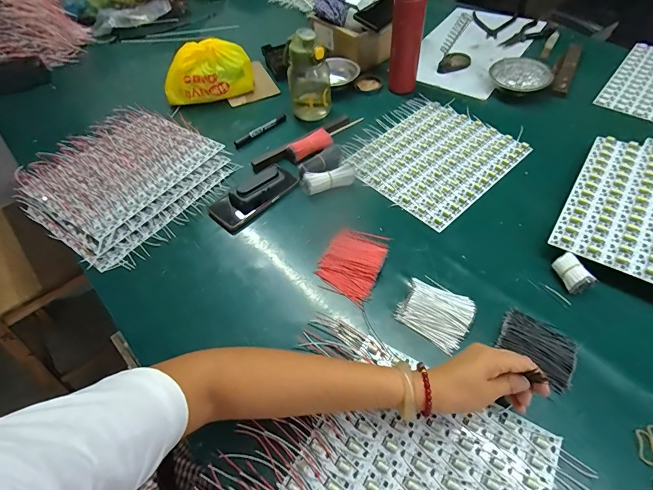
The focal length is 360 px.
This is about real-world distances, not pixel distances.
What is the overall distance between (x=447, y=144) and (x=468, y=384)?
49.2 centimetres

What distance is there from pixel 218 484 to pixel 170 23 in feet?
3.955

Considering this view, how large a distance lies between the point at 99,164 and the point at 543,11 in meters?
2.281

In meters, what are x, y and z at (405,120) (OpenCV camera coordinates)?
(0.171, -0.268, 0.774)

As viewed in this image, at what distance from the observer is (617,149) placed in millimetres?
625

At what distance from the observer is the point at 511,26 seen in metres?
0.940

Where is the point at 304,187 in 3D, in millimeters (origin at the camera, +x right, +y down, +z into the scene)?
(-41, -107, 676)

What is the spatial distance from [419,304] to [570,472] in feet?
0.778

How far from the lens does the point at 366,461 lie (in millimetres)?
398

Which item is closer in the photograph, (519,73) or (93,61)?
(519,73)

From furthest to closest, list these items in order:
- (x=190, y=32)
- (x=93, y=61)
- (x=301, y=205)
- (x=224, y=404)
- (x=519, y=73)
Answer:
1. (x=190, y=32)
2. (x=93, y=61)
3. (x=519, y=73)
4. (x=301, y=205)
5. (x=224, y=404)

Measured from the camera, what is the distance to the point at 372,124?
2.514 feet

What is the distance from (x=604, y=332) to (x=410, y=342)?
25.2 cm

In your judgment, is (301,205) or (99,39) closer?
(301,205)

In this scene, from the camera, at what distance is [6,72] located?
90.1 centimetres

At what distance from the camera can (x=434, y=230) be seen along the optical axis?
0.599m

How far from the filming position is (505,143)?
70.4 centimetres

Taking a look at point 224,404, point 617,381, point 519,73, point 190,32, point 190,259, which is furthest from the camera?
point 190,32

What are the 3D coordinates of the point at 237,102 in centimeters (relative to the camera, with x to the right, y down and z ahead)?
(-21.1, -33.9, 85.6)

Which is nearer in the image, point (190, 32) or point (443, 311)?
point (443, 311)

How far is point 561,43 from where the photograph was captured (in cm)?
87.6

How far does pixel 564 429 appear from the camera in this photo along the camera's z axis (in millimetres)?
412

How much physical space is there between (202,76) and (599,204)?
80.0cm
